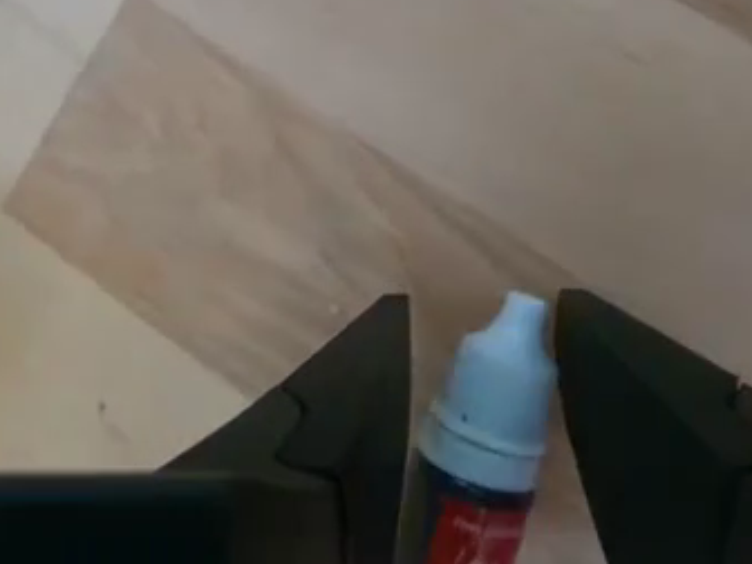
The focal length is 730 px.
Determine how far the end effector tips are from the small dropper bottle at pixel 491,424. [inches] 0.7 in
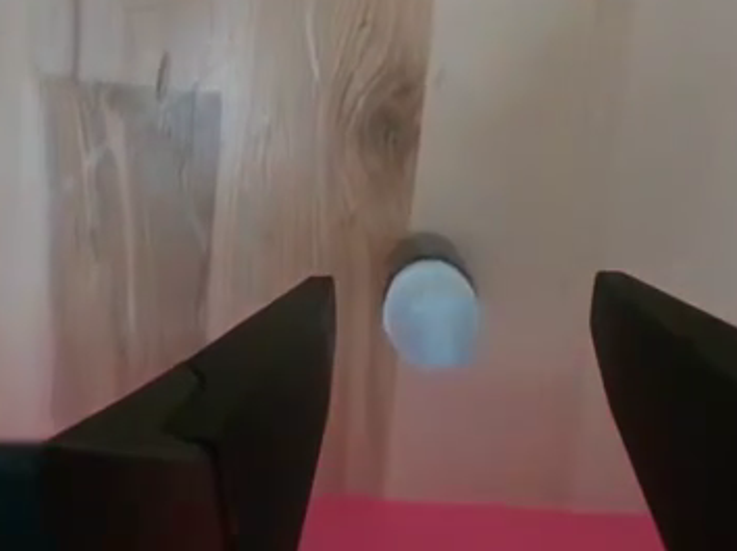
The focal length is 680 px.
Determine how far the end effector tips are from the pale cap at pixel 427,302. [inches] 0.5 in
